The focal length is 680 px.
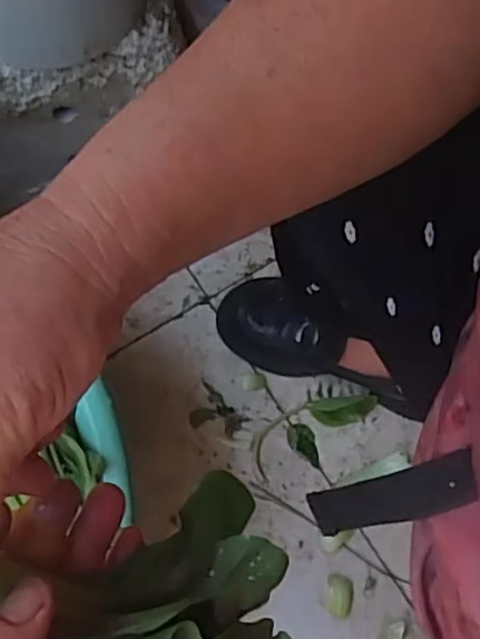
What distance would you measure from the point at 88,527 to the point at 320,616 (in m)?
0.457

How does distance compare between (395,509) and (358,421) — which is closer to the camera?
(395,509)

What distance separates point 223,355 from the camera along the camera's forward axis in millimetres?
723

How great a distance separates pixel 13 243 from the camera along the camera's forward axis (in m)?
0.202

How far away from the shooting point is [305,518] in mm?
672

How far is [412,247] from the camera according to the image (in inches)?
14.18

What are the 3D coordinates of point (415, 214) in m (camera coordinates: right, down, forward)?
(0.089, -0.052, 0.349)

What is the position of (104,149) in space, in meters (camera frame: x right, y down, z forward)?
(-0.043, -0.053, 0.216)

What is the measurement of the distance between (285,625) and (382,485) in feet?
1.317

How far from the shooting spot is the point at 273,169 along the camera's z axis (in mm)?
245

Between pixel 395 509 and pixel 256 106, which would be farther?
pixel 395 509

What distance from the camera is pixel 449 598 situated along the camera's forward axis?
0.289m

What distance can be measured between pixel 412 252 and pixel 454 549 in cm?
15.4

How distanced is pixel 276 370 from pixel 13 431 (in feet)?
1.774

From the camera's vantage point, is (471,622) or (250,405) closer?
(471,622)

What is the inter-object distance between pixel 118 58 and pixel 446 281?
0.360m

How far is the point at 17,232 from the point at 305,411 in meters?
0.539

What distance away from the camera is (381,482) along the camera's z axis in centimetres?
30.6

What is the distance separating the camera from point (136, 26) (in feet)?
1.873

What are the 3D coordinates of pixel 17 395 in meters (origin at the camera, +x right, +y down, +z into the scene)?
(-0.063, 0.022, 0.190)

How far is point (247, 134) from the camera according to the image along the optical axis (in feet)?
0.746

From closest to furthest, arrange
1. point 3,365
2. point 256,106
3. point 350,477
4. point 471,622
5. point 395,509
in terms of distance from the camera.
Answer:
1. point 3,365
2. point 256,106
3. point 471,622
4. point 395,509
5. point 350,477

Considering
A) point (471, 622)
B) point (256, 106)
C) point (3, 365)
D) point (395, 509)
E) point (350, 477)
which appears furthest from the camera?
point (350, 477)
